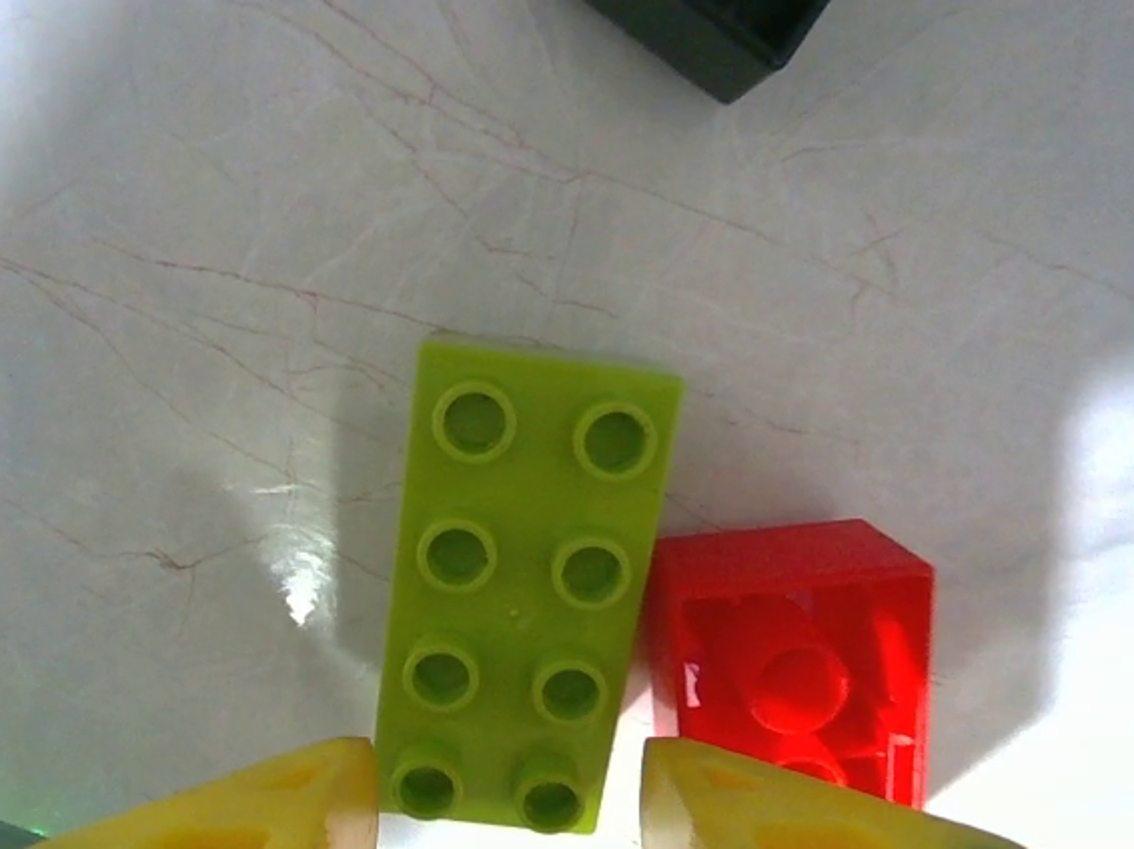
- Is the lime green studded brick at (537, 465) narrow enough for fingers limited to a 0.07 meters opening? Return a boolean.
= True
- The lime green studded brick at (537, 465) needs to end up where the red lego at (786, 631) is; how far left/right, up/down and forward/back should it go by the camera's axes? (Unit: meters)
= 0.031 right, 0.021 down, 0.003 forward
